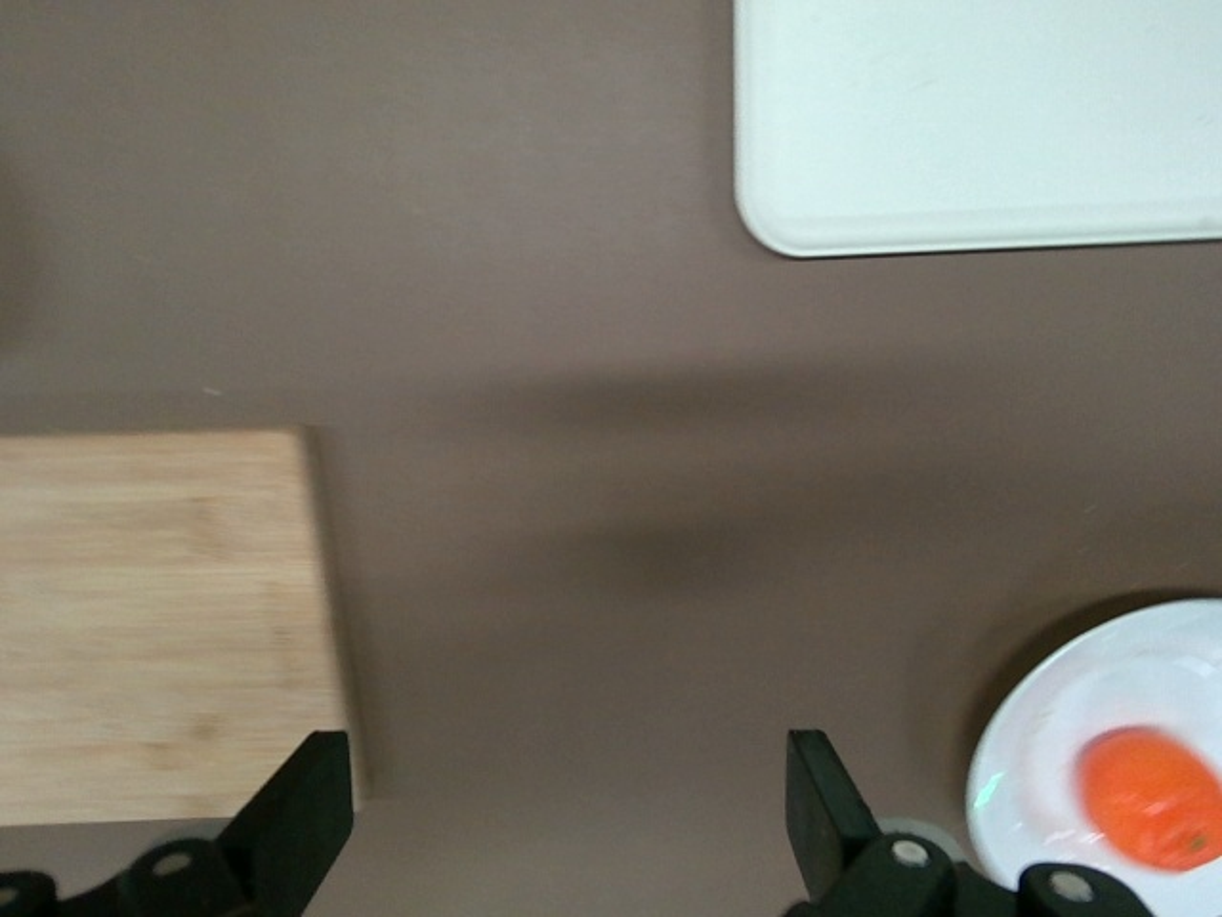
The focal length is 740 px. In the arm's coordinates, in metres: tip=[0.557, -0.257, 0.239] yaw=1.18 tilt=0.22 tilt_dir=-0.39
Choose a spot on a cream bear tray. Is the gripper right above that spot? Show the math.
Cream bear tray: at (974, 115)
Spot straight below the gripper: (597, 445)
Gap right in the image ≈ 0.187 m
Gap up in the image ≈ 0.161 m
Image right, in the arm's axes = (cos(yaw), sin(yaw)) = (cos(1.18), sin(1.18)) = (0.381, 0.925)
Image up, in the arm's axes = (-sin(yaw), cos(yaw)) = (-0.925, 0.381)
Move = gap right × image right + gap up × image up = 0.187 × (0.381, 0.925) + 0.161 × (-0.925, 0.381) = (-0.078, 0.234) m
Target = tip + move = (0.557, -0.257) + (-0.078, 0.234) = (0.479, -0.023) m
Distance to move = √((-0.078)² + 0.234²) = 0.247 m
Lined up (within 0.02 m)? 0.247 ≥ 0.02, so no
